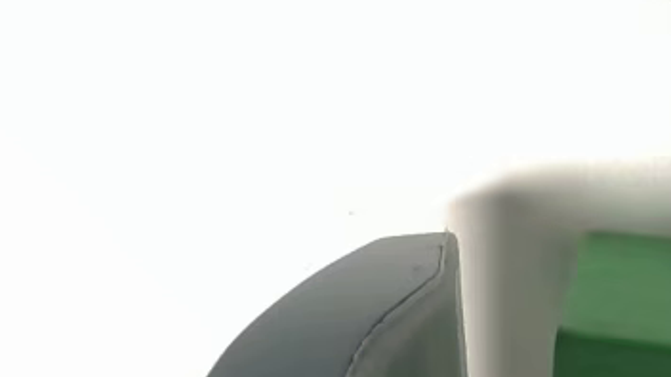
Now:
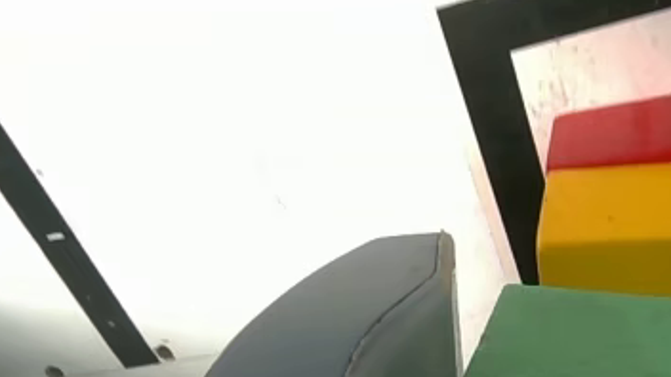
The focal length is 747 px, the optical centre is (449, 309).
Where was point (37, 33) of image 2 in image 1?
out of view
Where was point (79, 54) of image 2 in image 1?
out of view
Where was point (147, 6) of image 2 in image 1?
out of view
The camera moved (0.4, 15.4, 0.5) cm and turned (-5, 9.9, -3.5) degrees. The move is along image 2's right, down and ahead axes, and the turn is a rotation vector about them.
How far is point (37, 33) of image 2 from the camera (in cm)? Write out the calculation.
In image 1: out of view, so can't triangulate
Depth by eye ≈ 24.9 cm
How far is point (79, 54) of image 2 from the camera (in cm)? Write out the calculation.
In image 1: out of view, so can't triangulate
Depth by eye ≈ 25.1 cm
